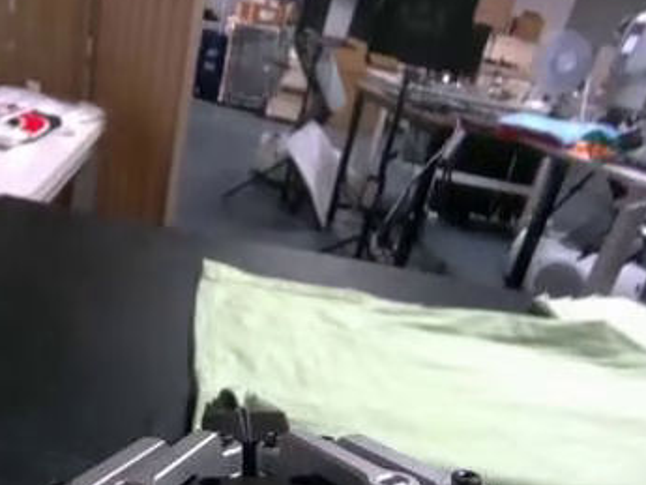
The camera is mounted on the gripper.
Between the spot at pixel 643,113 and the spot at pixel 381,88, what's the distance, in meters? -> 1.09 meters
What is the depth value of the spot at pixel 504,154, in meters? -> 4.19 meters
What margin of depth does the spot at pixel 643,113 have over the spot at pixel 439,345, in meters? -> 2.38 meters
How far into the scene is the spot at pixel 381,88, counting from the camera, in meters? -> 3.01 meters
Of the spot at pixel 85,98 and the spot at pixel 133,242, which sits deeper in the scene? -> the spot at pixel 85,98
